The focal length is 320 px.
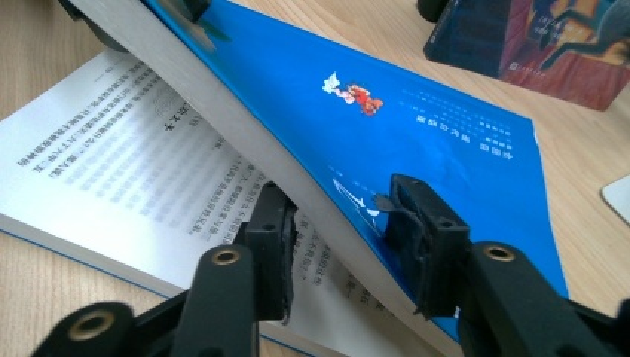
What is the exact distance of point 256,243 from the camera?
0.238 feet

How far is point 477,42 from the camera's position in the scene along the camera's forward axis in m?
0.258

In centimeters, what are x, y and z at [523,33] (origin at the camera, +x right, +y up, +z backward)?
(16.4, 11.3, -25.1)

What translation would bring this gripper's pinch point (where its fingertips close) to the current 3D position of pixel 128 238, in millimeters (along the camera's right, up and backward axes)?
(-88, -19, -24)

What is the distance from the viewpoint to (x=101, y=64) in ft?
0.618

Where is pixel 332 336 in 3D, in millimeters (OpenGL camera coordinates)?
(7, -64, -129)

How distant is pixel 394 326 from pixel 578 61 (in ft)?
0.896

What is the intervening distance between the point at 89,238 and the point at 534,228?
8.79 inches

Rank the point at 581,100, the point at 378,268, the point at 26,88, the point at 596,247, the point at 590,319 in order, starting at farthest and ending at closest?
1. the point at 581,100
2. the point at 596,247
3. the point at 26,88
4. the point at 378,268
5. the point at 590,319

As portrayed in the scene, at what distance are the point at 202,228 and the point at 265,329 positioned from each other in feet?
0.170

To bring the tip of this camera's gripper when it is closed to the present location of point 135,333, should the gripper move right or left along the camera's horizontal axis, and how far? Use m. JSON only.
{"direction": "left", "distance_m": 0.039}

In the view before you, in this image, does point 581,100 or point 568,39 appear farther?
point 581,100

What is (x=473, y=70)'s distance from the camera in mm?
275

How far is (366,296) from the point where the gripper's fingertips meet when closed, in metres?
0.054

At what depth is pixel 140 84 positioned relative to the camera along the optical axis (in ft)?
0.610

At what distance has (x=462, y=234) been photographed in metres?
0.072

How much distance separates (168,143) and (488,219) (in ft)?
0.573

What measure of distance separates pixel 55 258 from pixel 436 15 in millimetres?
338

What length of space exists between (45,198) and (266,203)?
0.378 feet

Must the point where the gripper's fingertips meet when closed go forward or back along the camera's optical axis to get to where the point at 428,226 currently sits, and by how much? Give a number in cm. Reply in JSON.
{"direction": "back", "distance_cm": 3.6}

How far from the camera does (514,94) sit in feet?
0.886

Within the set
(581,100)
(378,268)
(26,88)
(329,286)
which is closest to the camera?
(378,268)

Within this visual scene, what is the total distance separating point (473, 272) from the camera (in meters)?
0.066

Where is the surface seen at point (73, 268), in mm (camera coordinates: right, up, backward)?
(-96, -36, -128)

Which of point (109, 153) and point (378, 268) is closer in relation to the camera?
point (378, 268)

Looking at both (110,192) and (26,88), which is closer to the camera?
(110,192)

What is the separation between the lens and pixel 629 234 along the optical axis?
8.07 inches
